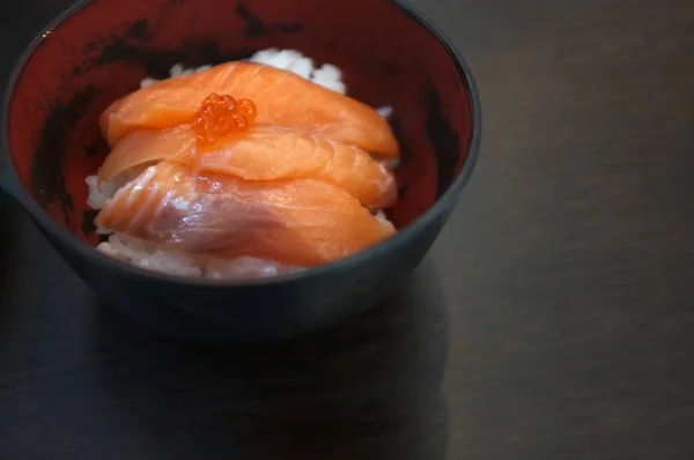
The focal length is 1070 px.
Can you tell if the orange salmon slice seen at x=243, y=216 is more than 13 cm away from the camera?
yes
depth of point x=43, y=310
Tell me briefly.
Maybe 29.2 cm.
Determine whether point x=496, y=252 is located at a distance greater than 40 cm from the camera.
no
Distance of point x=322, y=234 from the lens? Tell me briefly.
27.6 cm, roughly.
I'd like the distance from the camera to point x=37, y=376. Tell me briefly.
Close to 27.9 cm.
